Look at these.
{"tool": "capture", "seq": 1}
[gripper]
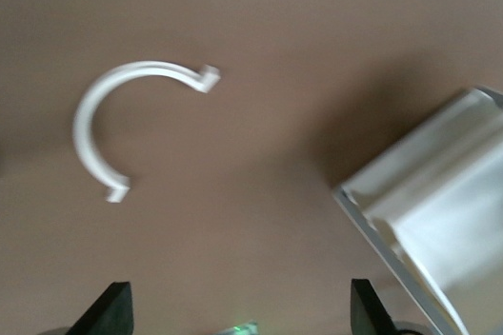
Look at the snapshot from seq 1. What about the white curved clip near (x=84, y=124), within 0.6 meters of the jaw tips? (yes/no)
yes

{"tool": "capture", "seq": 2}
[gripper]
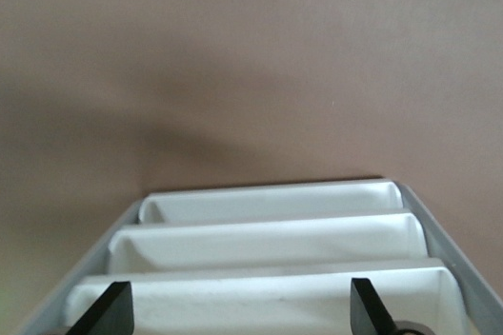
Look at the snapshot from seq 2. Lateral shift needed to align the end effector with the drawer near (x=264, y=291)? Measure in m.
right 0.009 meters

